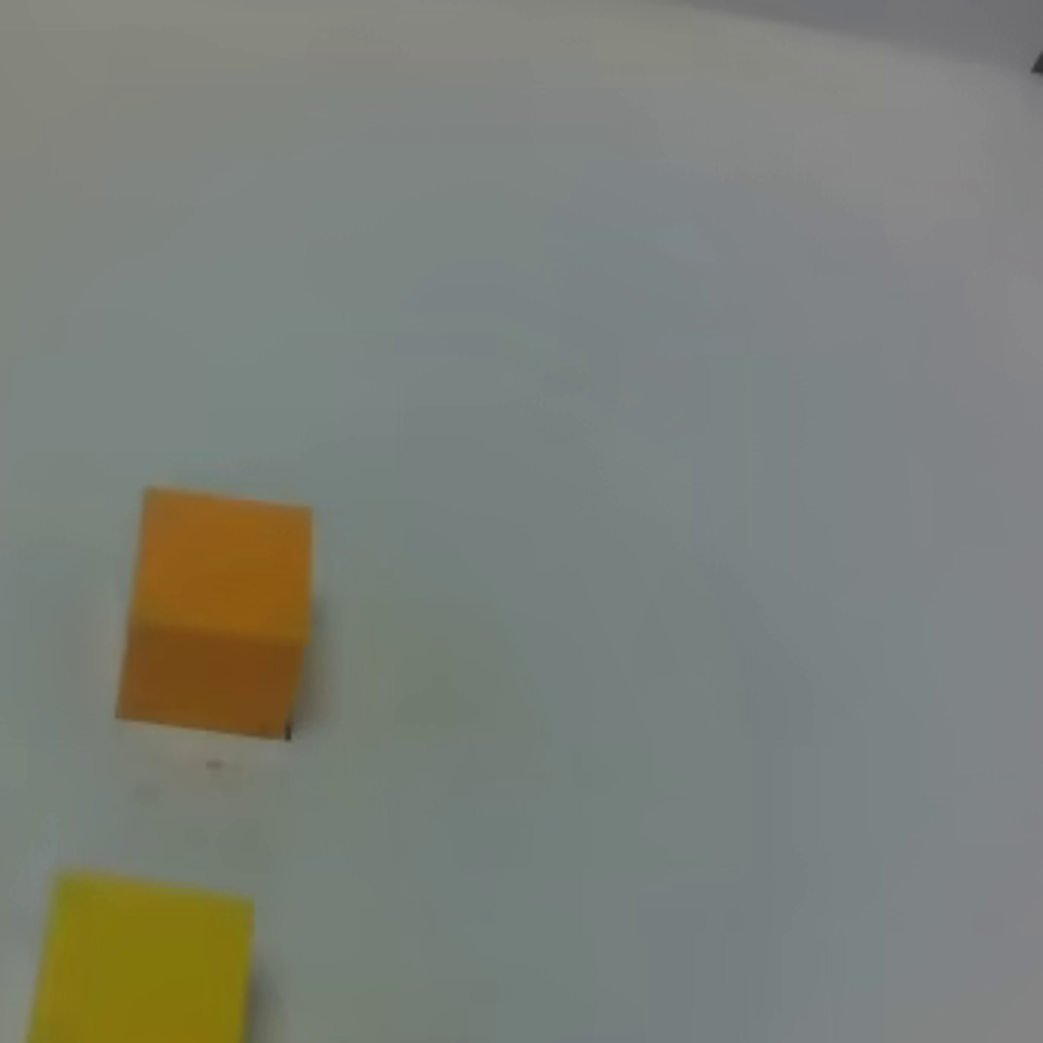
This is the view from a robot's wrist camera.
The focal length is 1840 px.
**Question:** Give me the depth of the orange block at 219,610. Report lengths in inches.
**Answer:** 16 in

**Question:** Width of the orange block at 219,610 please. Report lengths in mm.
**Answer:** 41 mm

